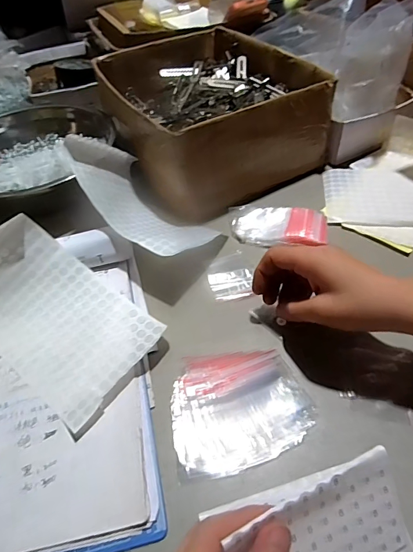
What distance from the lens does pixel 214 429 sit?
322 millimetres

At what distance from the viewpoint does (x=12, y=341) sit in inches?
15.31

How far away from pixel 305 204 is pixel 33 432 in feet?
1.38

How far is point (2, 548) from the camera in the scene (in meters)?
0.27

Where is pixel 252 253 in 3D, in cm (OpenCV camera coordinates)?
(5.5, -2.7, 45.7)

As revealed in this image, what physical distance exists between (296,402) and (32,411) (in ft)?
0.77

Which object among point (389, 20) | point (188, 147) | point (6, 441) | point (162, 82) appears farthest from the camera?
point (162, 82)

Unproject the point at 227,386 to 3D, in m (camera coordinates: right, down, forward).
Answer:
(0.019, 0.099, 0.344)

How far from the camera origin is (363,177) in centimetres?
55.1

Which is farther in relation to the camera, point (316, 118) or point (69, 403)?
point (316, 118)

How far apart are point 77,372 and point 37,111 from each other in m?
0.41

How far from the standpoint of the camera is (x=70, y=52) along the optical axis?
2.674ft

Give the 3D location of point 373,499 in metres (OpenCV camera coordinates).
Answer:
(0.111, 0.148, 0.254)

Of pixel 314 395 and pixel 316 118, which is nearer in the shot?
pixel 314 395

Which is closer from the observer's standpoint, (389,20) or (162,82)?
(389,20)

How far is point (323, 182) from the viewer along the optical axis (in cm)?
55.3

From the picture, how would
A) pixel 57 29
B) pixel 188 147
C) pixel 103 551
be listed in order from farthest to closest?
pixel 57 29 > pixel 188 147 > pixel 103 551

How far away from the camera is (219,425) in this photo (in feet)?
1.06

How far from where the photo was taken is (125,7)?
78.9 cm

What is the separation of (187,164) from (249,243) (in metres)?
0.12

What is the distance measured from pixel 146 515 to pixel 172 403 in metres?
0.09

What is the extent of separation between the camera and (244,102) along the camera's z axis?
0.57 metres

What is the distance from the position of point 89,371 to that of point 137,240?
143 mm
